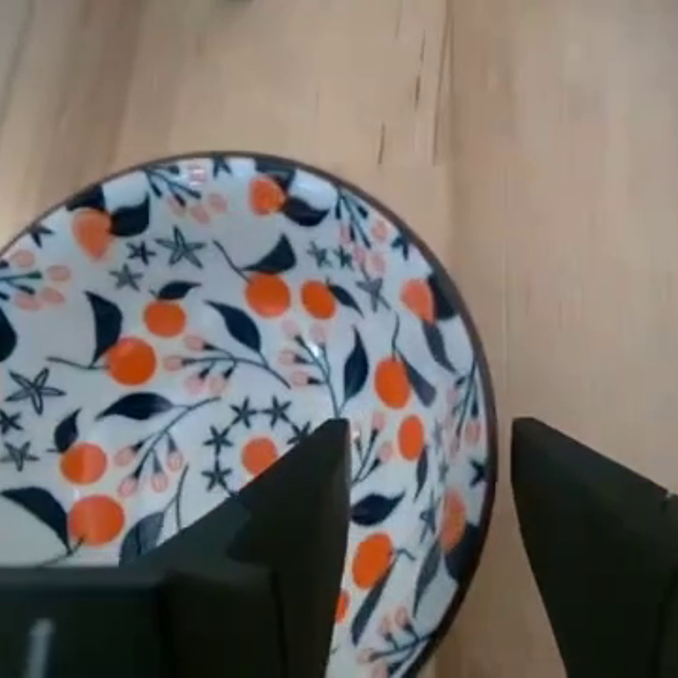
> What's the planar correction from the current tool axis to the floral mini bowl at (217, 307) in mm?
Adjust 50 millimeters to the left and 13 millimeters up.
> How far is the floral mini bowl beyond where the jaws currently end, along the gripper axis in mm?
Looks like 45 millimeters.
